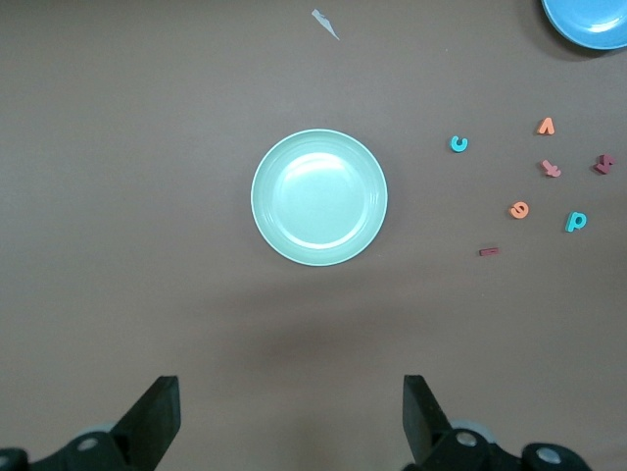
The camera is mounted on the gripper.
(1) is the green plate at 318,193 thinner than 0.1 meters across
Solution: no
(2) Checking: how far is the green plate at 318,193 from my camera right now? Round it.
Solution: 0.57 meters
